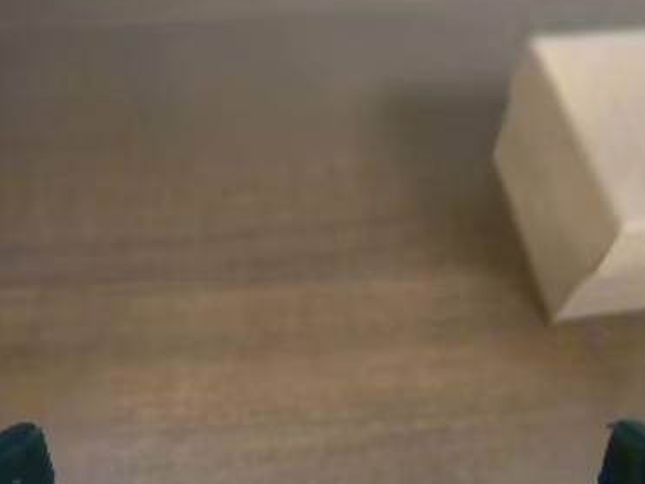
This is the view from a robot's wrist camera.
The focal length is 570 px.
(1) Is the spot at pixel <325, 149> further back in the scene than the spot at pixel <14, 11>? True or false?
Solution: False
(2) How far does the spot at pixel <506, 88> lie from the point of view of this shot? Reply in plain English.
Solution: About 0.442 m.
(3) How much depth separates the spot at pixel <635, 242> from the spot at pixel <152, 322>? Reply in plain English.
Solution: Around 0.084 m, I think.
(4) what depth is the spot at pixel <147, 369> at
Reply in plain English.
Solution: That's 0.323 m.
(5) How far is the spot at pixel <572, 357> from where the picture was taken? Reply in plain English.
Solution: The depth is 0.319 m.
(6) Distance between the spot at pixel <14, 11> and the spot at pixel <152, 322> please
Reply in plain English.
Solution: Just about 0.354 m.
